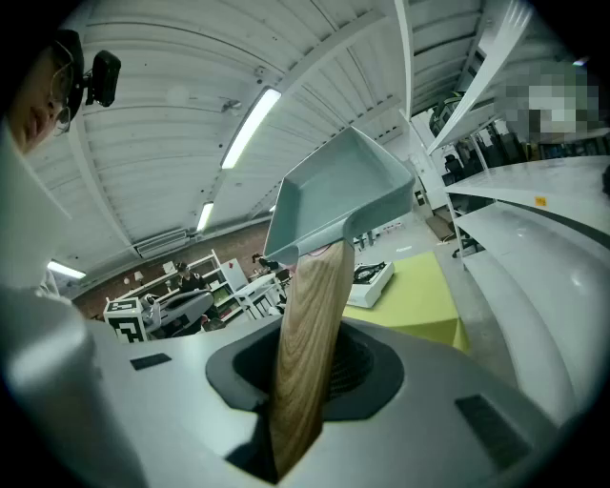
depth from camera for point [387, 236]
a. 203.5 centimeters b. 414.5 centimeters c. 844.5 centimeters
b
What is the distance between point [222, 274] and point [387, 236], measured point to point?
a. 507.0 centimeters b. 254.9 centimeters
a
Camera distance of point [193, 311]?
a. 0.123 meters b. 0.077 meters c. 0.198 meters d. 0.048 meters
c
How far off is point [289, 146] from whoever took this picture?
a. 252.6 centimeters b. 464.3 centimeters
a
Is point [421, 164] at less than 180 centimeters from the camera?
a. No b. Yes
a
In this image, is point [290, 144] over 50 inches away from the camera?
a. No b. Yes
b
